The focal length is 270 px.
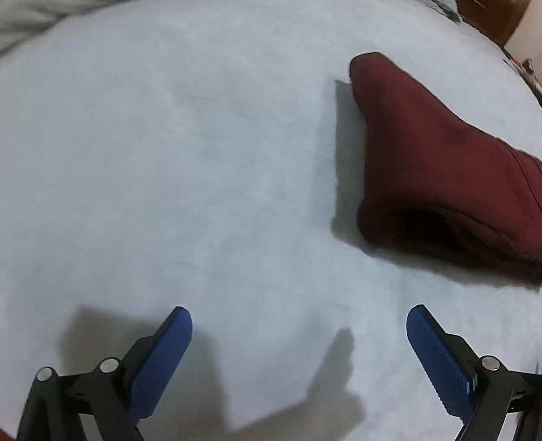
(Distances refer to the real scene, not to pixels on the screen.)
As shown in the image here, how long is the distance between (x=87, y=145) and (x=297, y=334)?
0.708 feet

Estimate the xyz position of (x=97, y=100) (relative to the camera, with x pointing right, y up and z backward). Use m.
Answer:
(-0.173, 0.117, -0.205)

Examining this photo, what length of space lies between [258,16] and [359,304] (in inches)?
17.69

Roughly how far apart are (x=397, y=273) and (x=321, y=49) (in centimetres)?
32.9

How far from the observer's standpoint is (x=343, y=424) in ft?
0.401

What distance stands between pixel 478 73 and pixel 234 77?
69.3 centimetres

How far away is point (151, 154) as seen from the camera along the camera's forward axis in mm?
187

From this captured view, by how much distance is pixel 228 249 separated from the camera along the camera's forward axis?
0.164 m

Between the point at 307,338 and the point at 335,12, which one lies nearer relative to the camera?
the point at 307,338

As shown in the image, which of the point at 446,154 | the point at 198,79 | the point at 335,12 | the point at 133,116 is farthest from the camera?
the point at 335,12

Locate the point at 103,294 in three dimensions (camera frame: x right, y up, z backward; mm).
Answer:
(-103, -43, -137)

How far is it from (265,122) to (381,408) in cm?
23.6

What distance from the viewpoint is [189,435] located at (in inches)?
4.26

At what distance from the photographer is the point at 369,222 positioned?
0.542 feet

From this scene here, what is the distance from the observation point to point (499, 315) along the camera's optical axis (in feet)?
0.550

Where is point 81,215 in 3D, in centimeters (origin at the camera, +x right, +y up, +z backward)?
(-13.3, 0.5, -15.5)

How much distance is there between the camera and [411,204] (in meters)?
0.144

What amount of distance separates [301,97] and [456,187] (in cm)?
17.8

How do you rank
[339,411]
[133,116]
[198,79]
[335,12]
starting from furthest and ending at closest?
1. [335,12]
2. [198,79]
3. [133,116]
4. [339,411]

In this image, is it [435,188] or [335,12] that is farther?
[335,12]

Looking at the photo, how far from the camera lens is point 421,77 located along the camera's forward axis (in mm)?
372

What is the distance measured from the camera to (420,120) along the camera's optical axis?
0.599ft

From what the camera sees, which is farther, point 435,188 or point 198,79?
point 198,79
